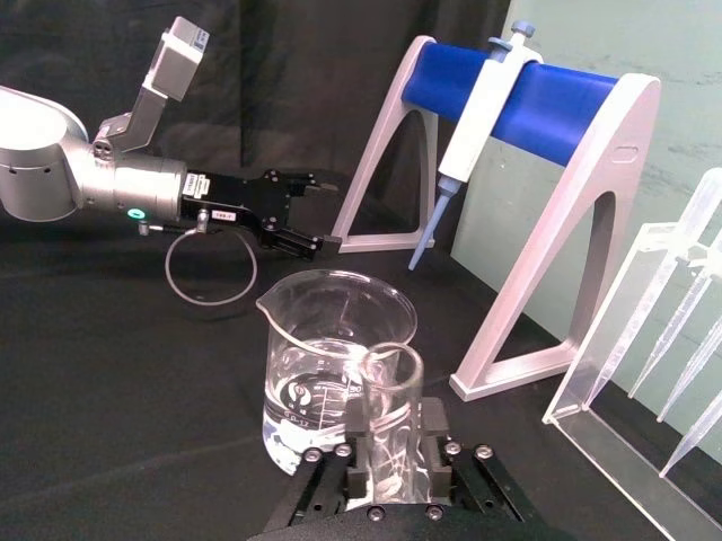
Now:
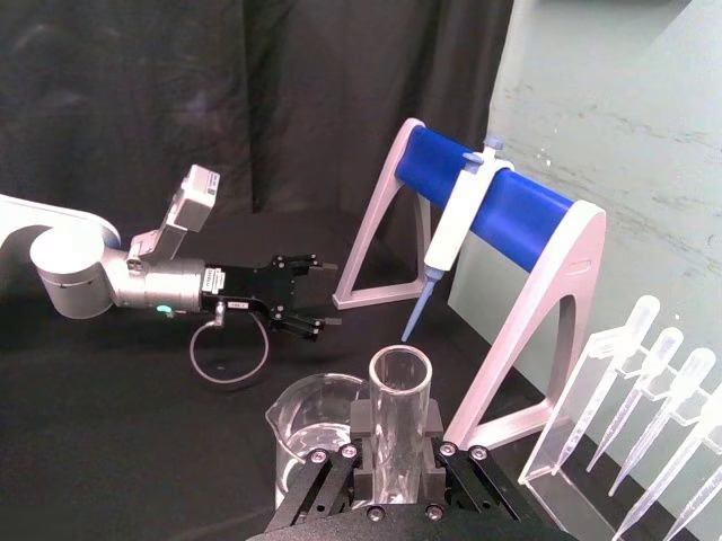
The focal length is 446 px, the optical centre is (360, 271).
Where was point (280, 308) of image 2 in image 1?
[272, 219]
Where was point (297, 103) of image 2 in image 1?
[292, 47]
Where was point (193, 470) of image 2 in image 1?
[164, 395]
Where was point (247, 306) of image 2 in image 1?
[234, 217]
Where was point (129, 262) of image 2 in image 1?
[95, 146]
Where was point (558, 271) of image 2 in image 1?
[602, 156]
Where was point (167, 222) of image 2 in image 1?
[143, 86]
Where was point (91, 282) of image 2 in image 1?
[49, 170]
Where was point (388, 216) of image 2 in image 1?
[384, 181]
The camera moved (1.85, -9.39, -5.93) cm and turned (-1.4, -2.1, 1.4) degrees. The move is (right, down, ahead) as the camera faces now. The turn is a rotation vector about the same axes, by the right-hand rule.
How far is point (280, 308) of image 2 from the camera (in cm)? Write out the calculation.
In image 1: (272, 219)
Lens distortion: small
Without the rotation = (272, 219) rotated by (1.4, 2.1, -1.4) degrees = (287, 210)
Parallax in y = 210 − 308 = -98 px
Pixels from centre = 210 − 271 = -61 px
Depth = (focal length × move down − pixels from centre × move ahead) / parallax = (446 × (-9.39) − (-61) × (-5.93)) / (-98) = (-4187.94 − 361.73) / (-98) = -4549.67 / (-98) = 46.4 cm
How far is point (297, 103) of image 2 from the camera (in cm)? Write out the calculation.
In image 1: (292, 47)
Lens distortion: small
Without the rotation = (292, 47) rotated by (1.4, 2.1, -1.4) degrees = (302, 36)
Parallax in y = 36 − 103 = -67 px
Pixels from centre = 36 − 271 = -235 px
Depth = (focal length × move down − pixels from centre × move ahead) / parallax = (446 × (-9.39) − (-235) × (-5.93)) / (-67) = (-4187.94 − 1393.55) / (-67) = -5581.49 / (-67) = 83.3 cm
